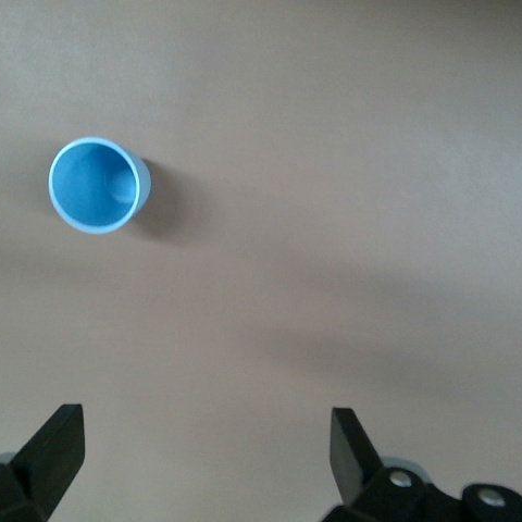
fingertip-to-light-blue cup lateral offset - 133 millimetres to the left.
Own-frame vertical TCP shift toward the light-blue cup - Up.
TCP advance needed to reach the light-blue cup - 296 millimetres.
